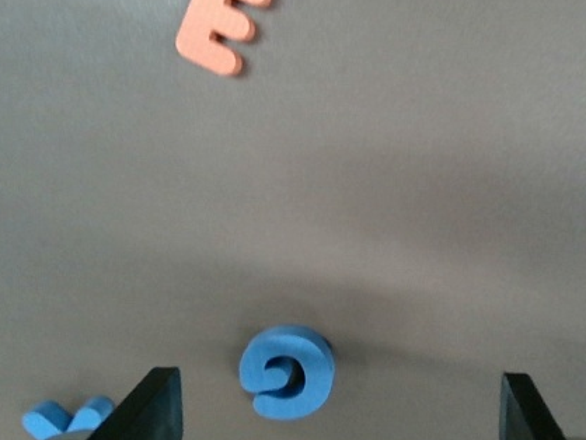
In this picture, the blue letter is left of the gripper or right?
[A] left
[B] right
A
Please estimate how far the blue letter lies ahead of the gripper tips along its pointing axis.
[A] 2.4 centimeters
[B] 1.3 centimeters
A
